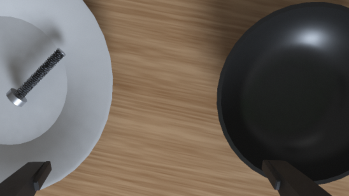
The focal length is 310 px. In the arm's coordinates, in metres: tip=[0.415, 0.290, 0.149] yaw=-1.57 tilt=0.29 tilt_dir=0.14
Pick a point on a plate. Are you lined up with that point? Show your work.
Plate: at (3, 60)
Where the gripper would land: (162, 131)
Offset right in the image ≈ -0.128 m
Offset up in the image ≈ 0.059 m
Image right, in the arm's axes = (cos(yaw), sin(yaw)) = (cos(-1.57), sin(-1.57)) = (0.001, -1.000)
Image up, in the arm's axes = (-sin(yaw), cos(yaw)) = (1.000, 0.001)
Move = offset right · image right + offset up · image up = -0.128 · (0.001, -1.000) + 0.059 · (1.000, 0.001) = (0.059, 0.128) m
New position = tip + move = (0.415, 0.290) + (0.059, 0.128) = (0.474, 0.418) m
Distance to move = √(0.059² + 0.128²) = 0.141 m
Lined up (within 0.02 m)? 0.141 ≥ 0.02, so no
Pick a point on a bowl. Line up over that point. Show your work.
Bowl: at (293, 91)
Where the gripper would land: (162, 131)
Offset right in the image ≈ 0.102 m
Offset up in the image ≈ 0.031 m
Image right, in the arm's axes = (cos(yaw), sin(yaw)) = (cos(-1.57), sin(-1.57)) = (0.001, -1.000)
Image up, in the arm's axes = (-sin(yaw), cos(yaw)) = (1.000, 0.001)
Move = offset right · image right + offset up · image up = 0.102 · (0.001, -1.000) + 0.031 · (1.000, 0.001) = (0.031, -0.102) m
New position = tip + move = (0.415, 0.290) + (0.031, -0.102) = (0.446, 0.188) m
Distance to move = √(0.031² + (-0.102)²) = 0.107 m
Lined up before the move (within 0.02 m)? 0.107 ≥ 0.02, so no
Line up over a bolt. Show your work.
Bolt: at (34, 79)
Where the gripper would land: (162, 131)
Offset right in the image ≈ -0.098 m
Offset up in the image ≈ 0.042 m
Image right, in the arm's axes = (cos(yaw), sin(yaw)) = (cos(-1.57), sin(-1.57)) = (0.001, -1.000)
Image up, in the arm's axes = (-sin(yaw), cos(yaw)) = (1.000, 0.001)
Move = offset right · image right + offset up · image up = -0.098 · (0.001, -1.000) + 0.042 · (1.000, 0.001) = (0.042, 0.098) m
New position = tip + move = (0.415, 0.290) + (0.042, 0.098) = (0.457, 0.388) m
Distance to move = √(0.042² + 0.098²) = 0.107 m
Lined up before the move (within 0.02 m)? 0.107 ≥ 0.02, so no
